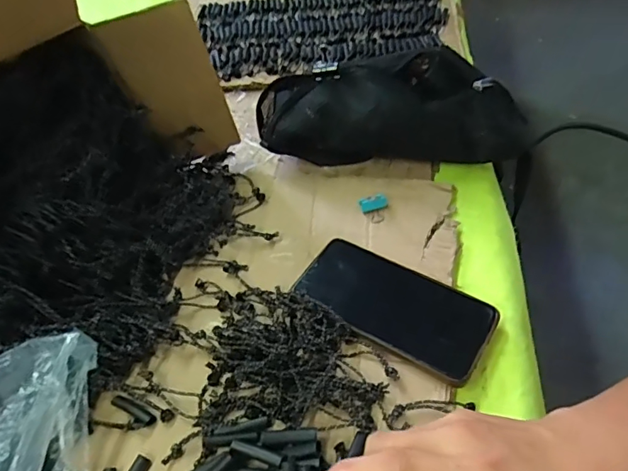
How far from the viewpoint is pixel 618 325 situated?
1179mm

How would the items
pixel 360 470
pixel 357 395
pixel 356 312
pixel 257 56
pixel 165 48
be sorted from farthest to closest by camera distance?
pixel 257 56
pixel 165 48
pixel 356 312
pixel 357 395
pixel 360 470

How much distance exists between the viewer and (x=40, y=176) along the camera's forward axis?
41.4 centimetres

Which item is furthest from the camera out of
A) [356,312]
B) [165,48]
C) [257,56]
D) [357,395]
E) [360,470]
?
[257,56]

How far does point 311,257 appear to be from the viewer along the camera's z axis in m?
0.452

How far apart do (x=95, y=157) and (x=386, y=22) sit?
1.540ft

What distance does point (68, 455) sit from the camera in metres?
0.349

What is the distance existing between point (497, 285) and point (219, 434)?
254 millimetres

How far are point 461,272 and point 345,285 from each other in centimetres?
10.8

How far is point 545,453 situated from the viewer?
0.221m

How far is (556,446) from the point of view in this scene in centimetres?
22.6

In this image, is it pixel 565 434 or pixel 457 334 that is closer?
pixel 565 434

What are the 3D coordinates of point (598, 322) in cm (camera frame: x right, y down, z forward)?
(73.1, 22.3, 118.7)

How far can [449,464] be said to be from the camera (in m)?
0.210

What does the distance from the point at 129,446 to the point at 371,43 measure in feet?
1.874

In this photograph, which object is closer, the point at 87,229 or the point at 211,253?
the point at 87,229

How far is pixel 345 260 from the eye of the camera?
16.93 inches

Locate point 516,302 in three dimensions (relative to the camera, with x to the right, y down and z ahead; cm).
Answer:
(17.4, 5.7, 40.2)

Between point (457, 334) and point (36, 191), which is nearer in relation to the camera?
point (457, 334)

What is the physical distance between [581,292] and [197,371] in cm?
118.9

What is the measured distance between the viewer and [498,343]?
37.9cm

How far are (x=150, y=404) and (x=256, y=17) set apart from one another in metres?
0.621

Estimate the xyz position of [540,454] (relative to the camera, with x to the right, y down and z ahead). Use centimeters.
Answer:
(10.6, 10.3, 21.9)
